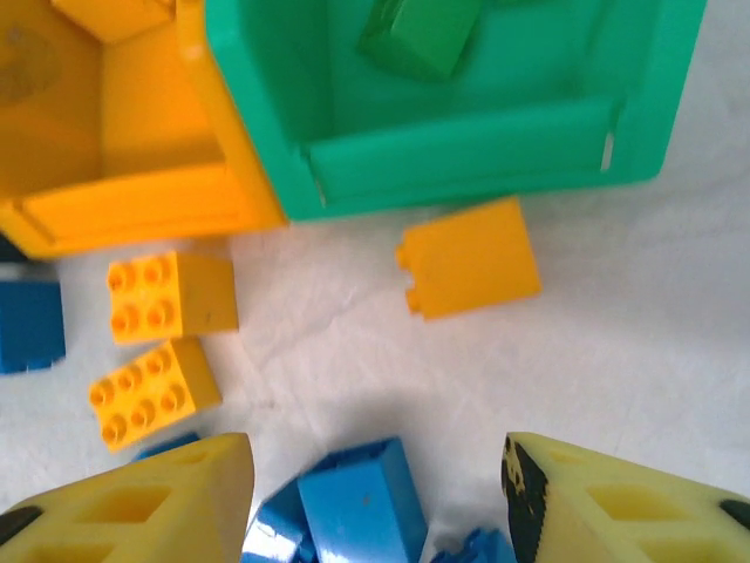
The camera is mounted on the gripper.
**Question:** How far must I push the gripper forward so the fingertips line up with the green brick at pixel (413, 38), in mm?
**Answer:** 115 millimetres

**Question:** State the lateral offset of the blue lego at pixel (32, 333) with respect to the gripper tips. Measure in mm.
**Answer:** left: 161 millimetres

**Question:** Looking through the gripper camera, what's the vertical distance between the gripper's aim line and the orange lego at pixel (470, 258), in mm?
**Answer:** up: 14 millimetres

**Question:** how much do we translate the arm in the plane perpendicular to the gripper's axis to target the green brick at pixel (413, 38)
Measure in mm.
**Answer:** right: 13 millimetres, up: 79 millimetres

**Question:** How far to go forward till I'm level with the blue lego at pixel (32, 333), in mm?
**Answer:** 114 millimetres

